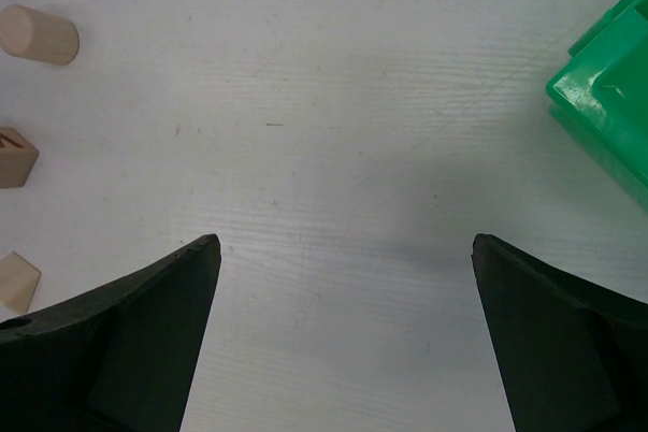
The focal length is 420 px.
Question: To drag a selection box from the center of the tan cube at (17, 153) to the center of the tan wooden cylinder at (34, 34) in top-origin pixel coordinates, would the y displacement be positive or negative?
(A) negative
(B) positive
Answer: (A) negative

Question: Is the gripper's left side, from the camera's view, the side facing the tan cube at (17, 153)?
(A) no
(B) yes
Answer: (B) yes

